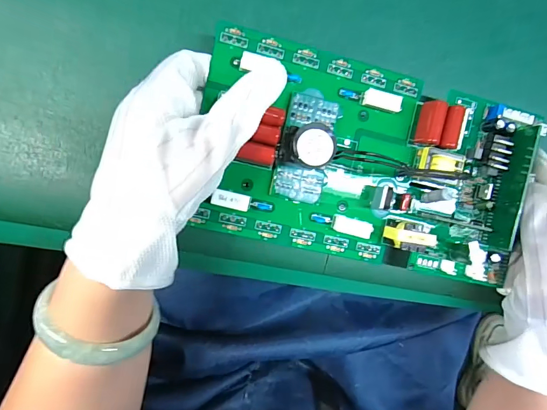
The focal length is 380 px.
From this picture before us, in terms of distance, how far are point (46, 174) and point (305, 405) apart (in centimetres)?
28.5

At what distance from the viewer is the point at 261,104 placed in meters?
0.199

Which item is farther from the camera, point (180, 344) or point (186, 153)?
point (180, 344)

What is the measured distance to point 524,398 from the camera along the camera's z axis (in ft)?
0.847

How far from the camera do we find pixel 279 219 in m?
0.242

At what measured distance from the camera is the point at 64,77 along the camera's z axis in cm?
25.7

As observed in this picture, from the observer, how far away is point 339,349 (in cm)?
33.2

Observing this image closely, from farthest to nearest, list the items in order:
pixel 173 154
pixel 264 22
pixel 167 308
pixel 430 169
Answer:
1. pixel 167 308
2. pixel 264 22
3. pixel 430 169
4. pixel 173 154

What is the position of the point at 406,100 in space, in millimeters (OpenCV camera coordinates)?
(89, -69, 245)

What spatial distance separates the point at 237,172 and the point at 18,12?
176 mm

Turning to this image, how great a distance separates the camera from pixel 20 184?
0.841ft

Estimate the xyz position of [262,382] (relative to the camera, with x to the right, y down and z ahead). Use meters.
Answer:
(-0.010, 0.169, 0.360)

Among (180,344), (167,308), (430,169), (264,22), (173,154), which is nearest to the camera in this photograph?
(173,154)

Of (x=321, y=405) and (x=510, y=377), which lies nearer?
(x=510, y=377)

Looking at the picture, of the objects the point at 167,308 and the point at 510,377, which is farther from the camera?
the point at 167,308

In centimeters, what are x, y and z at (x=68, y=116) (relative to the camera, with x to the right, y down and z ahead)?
(-13.6, -5.9, 25.9)

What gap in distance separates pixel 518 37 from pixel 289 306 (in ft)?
0.980

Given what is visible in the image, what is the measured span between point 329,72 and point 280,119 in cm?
5.0

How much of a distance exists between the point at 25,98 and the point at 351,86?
213 millimetres

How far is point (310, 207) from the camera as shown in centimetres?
24.2

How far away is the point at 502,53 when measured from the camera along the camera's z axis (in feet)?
0.912

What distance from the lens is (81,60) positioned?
0.256m

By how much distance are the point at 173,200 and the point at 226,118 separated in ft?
0.165
